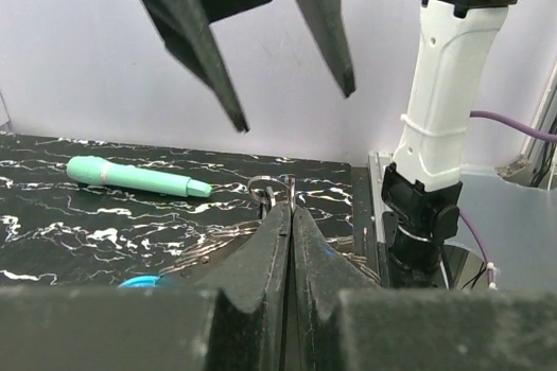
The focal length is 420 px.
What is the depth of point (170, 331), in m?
0.034
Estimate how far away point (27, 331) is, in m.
0.031
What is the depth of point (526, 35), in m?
0.672
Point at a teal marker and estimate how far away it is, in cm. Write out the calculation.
Location: (88, 170)
Edge pixels: (67, 165), (209, 194)
Size in the image = √((209 − 67)² + (194 − 165)²) = 145 px
Actual size ≈ 23.6 cm
Distance from the camera = focal length × actual size / size in the image = 420 × 23.6 / 145 = 68.4 cm
